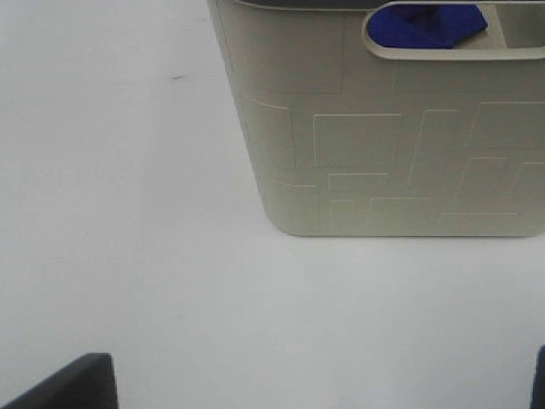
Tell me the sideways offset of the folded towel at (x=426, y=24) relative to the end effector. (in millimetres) It's 99 millimetres right.
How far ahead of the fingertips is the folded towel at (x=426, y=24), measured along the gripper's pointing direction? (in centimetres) About 41.1 centimetres, forward only.
